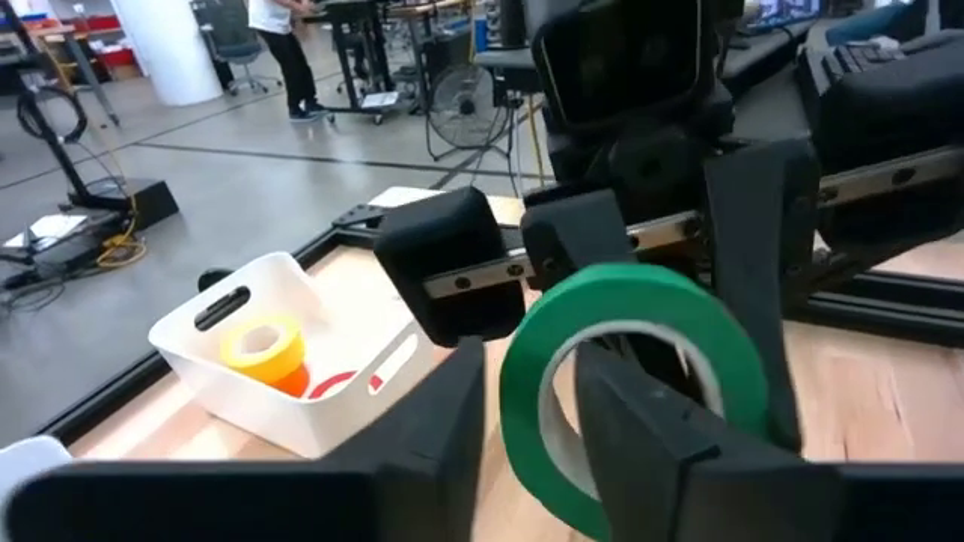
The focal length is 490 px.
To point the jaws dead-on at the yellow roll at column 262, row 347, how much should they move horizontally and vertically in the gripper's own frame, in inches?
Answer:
7.7 inches left, then 5.4 inches down
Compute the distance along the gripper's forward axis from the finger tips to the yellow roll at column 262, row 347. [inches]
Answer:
10.3 inches
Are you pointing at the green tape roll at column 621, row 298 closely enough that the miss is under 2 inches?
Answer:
yes
